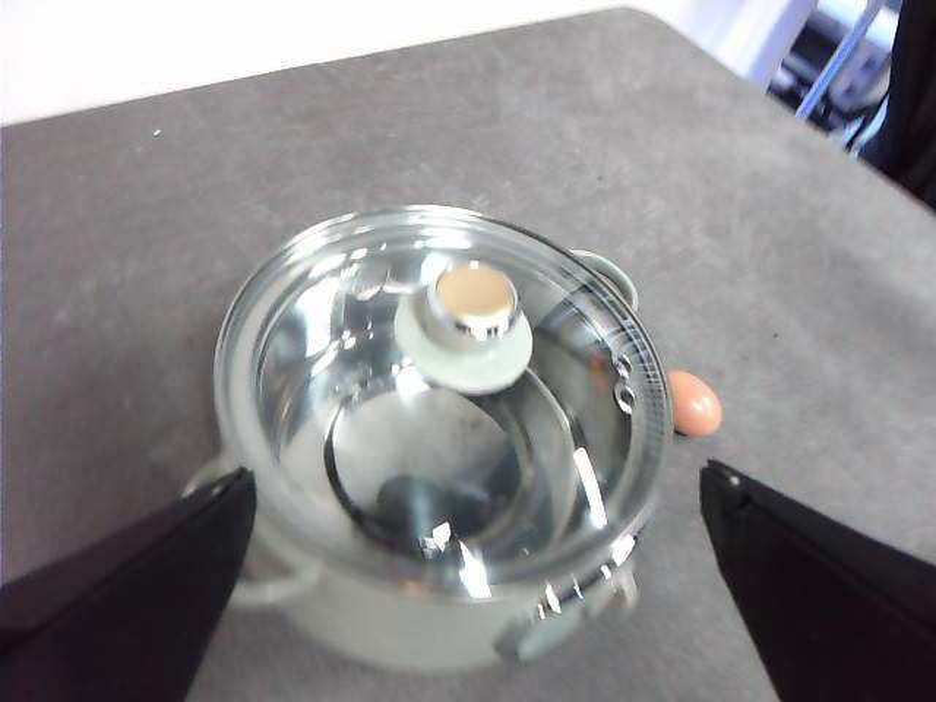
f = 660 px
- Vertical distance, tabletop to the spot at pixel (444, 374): 6.7 inches
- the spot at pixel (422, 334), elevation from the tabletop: 6.8 inches
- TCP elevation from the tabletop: 11.9 inches
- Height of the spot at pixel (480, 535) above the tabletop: 1.4 inches
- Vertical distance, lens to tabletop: 16.6 inches
